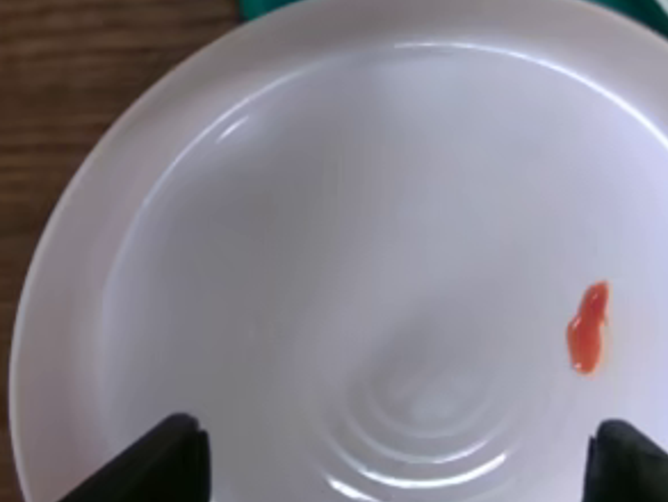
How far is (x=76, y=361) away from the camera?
178 mm

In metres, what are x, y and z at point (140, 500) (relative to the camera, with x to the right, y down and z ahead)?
(-0.019, 0.024, 0.077)

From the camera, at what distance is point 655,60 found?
0.153m

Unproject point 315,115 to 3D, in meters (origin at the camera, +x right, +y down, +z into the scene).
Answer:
(-0.004, -0.031, 0.169)

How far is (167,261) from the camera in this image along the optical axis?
180 mm

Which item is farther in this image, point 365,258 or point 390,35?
point 365,258

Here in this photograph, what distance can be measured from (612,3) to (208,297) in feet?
0.399

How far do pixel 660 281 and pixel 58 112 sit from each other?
160 mm

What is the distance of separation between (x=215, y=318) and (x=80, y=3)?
86 mm

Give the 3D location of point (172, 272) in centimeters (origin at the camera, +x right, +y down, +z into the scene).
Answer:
(-3.8, 0.5, 18.1)

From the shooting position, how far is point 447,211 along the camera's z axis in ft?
0.593

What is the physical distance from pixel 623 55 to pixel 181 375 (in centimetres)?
12.9

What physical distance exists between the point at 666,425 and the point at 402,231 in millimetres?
86

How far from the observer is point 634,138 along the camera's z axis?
168mm

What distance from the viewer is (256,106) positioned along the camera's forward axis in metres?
0.165

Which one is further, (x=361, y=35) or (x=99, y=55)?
(x=99, y=55)

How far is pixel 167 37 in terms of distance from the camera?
187 millimetres

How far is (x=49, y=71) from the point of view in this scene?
19.3 centimetres

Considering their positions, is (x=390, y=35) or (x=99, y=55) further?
(x=99, y=55)

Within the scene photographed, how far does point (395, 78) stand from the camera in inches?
6.47

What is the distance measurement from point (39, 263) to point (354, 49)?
86mm
